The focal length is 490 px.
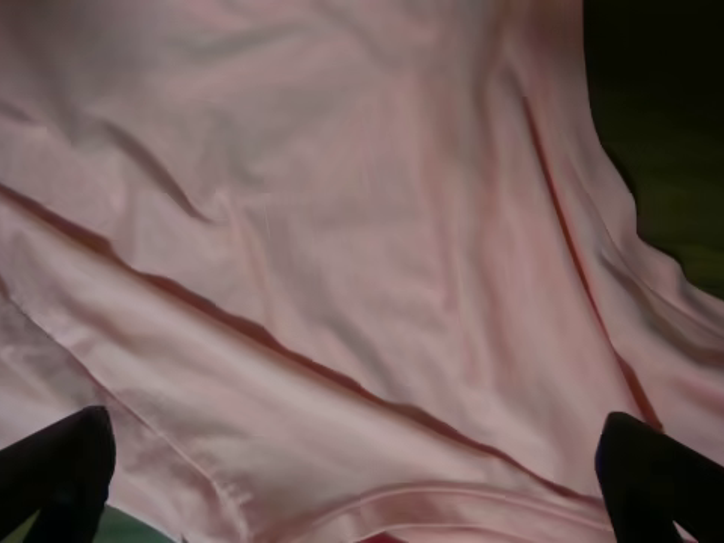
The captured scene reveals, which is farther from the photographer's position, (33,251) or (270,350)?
(33,251)

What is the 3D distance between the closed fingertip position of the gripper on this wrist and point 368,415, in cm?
16.0

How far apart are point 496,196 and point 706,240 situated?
9.0 centimetres

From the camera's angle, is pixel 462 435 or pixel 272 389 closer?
pixel 462 435

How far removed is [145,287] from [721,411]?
0.292 m

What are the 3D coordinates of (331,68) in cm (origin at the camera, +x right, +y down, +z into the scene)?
(-1.5, -10.0, 23.9)

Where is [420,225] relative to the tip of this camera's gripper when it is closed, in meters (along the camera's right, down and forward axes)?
(0.029, -0.057, 0.142)

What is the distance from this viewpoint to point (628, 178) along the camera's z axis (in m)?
0.216

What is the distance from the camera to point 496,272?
0.227m

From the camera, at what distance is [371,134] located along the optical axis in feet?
0.781

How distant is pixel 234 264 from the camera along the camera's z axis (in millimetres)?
263

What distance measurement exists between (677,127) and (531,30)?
75mm

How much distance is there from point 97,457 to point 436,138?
0.627 feet

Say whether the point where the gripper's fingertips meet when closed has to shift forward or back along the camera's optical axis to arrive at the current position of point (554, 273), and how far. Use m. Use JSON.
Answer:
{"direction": "forward", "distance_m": 0.123}

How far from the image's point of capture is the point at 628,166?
215mm

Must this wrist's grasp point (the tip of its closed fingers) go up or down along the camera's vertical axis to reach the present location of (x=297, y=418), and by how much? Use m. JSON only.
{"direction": "down", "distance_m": 0.044}

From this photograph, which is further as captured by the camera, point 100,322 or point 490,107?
point 100,322

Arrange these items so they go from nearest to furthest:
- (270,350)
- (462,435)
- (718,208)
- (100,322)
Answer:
(718,208) → (462,435) → (270,350) → (100,322)

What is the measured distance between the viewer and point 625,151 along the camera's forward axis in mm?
215

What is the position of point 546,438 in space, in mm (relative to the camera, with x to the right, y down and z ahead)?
(87, 78, 230)

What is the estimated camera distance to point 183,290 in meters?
0.272

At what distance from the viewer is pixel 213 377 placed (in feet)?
0.889

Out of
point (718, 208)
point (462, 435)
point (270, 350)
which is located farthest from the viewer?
point (270, 350)

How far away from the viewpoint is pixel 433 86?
227mm

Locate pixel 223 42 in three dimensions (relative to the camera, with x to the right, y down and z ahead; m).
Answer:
(-0.072, -0.119, 0.253)

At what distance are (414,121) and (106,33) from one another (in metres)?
0.184
